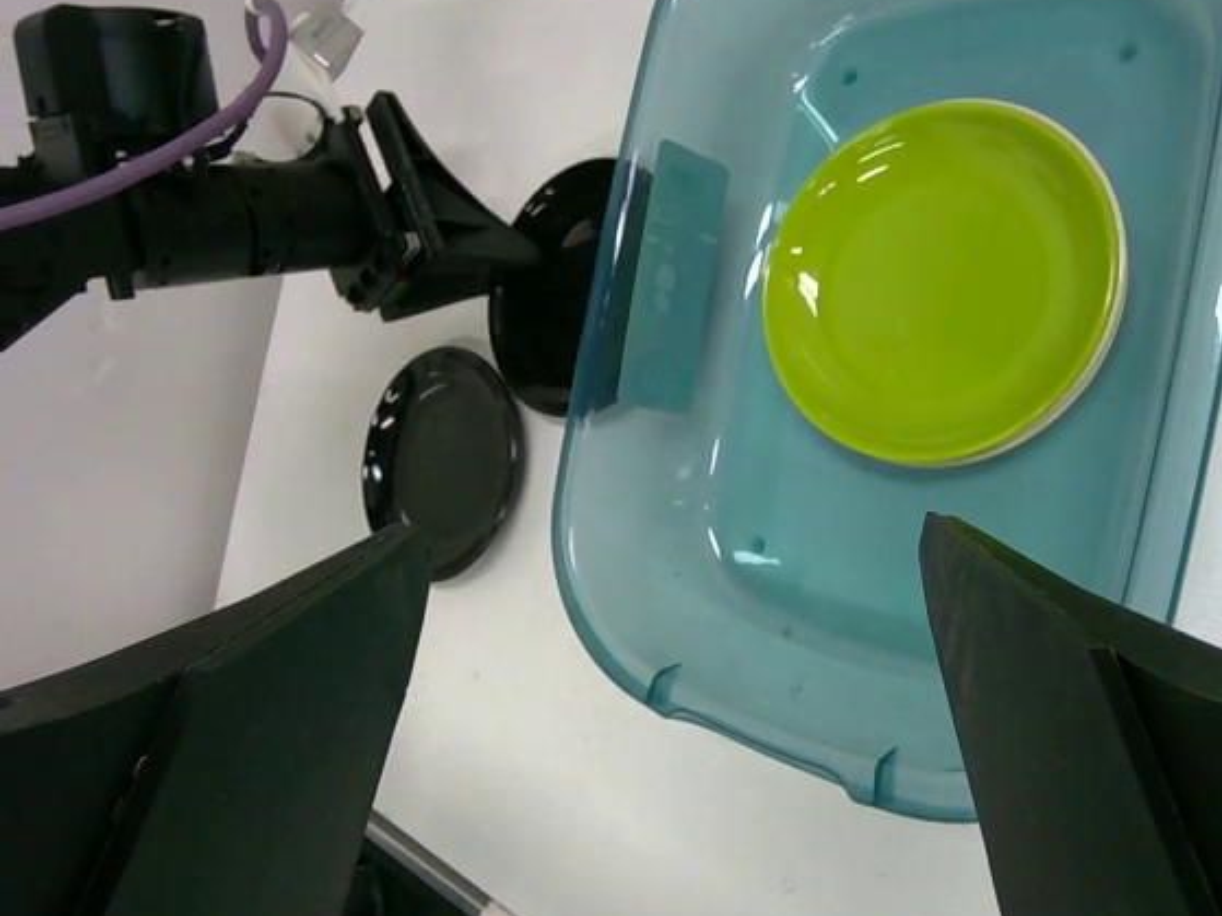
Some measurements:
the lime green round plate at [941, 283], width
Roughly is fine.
Approximately 6 in
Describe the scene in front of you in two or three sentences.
A translucent teal plastic bin sits on a white surface with a lime green plate inside it, resting on something with a pale rim. Two black plates lie outside the bin, and a black robot arm with a purple cable reaches in from the left towards one of them. Two dark gripper fingers extend into view from the lower corners.
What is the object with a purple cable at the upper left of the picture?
It is a black robot arm with a gripper on its end.
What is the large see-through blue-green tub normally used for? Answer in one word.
Storage
